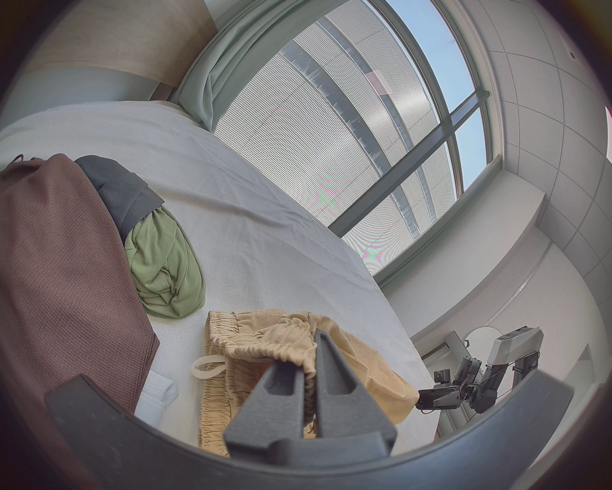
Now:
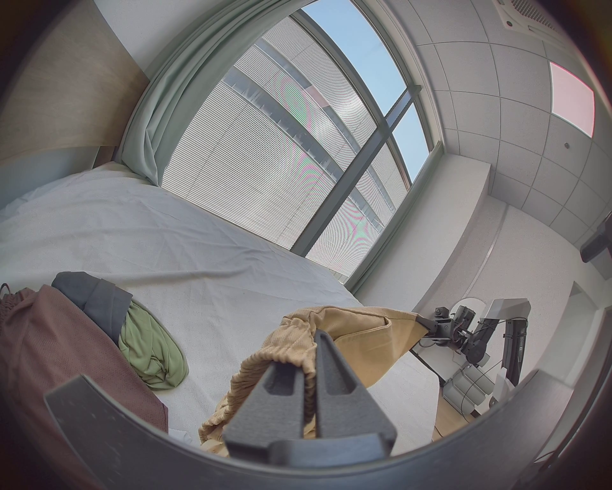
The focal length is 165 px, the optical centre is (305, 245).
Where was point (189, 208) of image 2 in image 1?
[238, 158]
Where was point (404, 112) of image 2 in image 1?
[468, 115]
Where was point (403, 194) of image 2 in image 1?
[450, 203]
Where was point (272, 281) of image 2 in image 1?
[310, 246]
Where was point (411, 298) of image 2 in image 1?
[435, 309]
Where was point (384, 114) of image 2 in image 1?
[450, 111]
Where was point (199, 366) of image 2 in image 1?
[219, 302]
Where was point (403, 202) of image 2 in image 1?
[448, 211]
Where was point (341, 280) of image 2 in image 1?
[370, 271]
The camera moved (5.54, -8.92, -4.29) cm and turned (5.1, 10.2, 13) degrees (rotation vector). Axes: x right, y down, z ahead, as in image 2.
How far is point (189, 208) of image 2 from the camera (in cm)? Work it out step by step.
Same point in image 1: (238, 158)
Lens distortion: too large to triangulate
Depth ≈ 79.7 cm
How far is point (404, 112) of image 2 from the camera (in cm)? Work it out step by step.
Same point in image 1: (468, 115)
Lens distortion: too large to triangulate
Depth ≈ 138.7 cm
